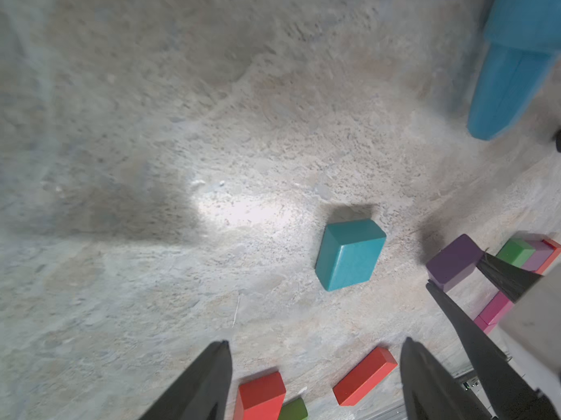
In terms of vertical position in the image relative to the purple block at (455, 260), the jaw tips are further down.
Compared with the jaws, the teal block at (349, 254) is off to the right.
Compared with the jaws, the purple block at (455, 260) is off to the right.
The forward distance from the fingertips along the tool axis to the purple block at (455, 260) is 8 centimeters.
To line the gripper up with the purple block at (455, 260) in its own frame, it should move 9 centimeters to the right and 3 centimeters down.
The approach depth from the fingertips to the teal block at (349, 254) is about 4 centimeters.
